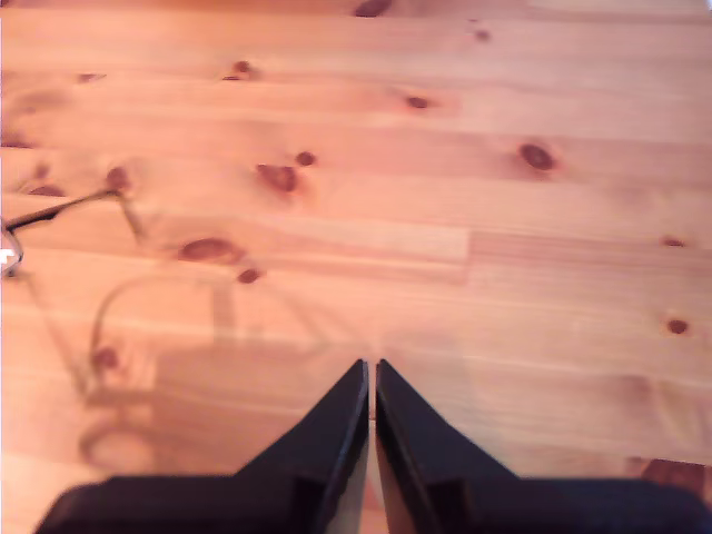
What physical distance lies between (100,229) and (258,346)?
0.164 meters

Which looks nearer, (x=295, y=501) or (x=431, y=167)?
(x=295, y=501)

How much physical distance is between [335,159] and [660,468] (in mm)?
299

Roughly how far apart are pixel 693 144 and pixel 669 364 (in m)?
0.190

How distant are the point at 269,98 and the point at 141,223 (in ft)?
0.513

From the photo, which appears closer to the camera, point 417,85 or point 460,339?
point 460,339

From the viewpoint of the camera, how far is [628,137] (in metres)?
0.396

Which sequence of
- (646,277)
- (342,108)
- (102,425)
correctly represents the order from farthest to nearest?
(342,108)
(646,277)
(102,425)

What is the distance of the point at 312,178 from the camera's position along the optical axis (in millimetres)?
395

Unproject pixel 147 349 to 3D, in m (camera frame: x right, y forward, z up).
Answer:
(-0.142, 0.332, -0.052)

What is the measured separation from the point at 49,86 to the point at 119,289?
0.828 ft

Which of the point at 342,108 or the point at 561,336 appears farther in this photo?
the point at 342,108

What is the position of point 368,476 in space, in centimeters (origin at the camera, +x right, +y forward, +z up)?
(0.3, 28.4, -11.6)

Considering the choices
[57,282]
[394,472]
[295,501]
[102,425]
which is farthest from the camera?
[57,282]

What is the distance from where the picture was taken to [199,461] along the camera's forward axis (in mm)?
294

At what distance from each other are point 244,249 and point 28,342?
155 mm

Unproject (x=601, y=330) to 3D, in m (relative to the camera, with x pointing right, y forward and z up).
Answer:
(0.149, 0.317, -0.038)

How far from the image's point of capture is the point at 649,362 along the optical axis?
12.03 inches

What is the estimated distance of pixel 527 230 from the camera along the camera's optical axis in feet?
1.177

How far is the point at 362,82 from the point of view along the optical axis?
44.8 cm

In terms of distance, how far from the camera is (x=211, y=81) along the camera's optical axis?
46.1cm

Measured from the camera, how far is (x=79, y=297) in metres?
0.355

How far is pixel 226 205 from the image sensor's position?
388mm
